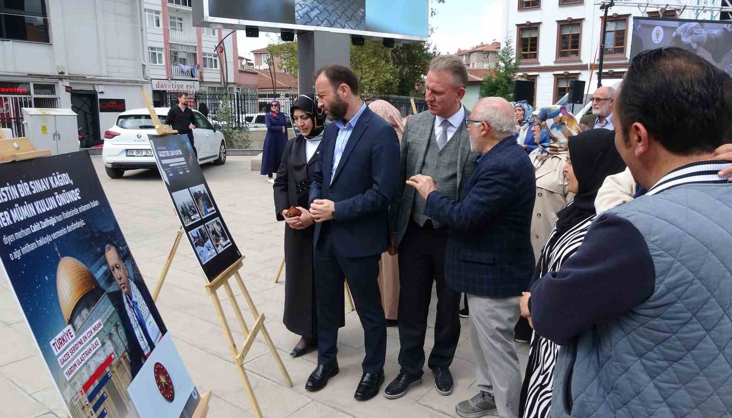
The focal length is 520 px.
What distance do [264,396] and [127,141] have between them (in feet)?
30.6

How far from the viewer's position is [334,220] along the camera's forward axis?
9.72 ft

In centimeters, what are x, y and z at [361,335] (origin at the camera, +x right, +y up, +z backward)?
(-3, -97, -398)

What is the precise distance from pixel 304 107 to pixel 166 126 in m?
0.86

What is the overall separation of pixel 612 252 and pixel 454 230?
1.59 m

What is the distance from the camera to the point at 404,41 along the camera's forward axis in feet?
33.9

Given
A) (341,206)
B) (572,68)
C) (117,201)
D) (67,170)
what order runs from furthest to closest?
(572,68) > (117,201) > (341,206) > (67,170)

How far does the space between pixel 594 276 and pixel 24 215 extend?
1.66m

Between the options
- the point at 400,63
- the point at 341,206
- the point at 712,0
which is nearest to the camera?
the point at 341,206

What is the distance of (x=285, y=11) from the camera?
8398 mm

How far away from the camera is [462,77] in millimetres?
2912

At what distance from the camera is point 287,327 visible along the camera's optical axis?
3.67m

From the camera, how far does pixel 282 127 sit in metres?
9.79

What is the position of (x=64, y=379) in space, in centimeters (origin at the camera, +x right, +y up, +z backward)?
(-91, -51, -156)

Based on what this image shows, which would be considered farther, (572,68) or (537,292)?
(572,68)

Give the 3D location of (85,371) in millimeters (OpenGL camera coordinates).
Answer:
(-905, -522, -1670)

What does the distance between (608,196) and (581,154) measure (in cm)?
39

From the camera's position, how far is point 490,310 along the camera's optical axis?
2.58 metres

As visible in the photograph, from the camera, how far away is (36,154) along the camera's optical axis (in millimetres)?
1774

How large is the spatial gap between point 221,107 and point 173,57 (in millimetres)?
28287

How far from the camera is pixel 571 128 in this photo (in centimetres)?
399

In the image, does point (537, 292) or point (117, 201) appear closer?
point (537, 292)

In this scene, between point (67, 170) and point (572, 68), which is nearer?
point (67, 170)
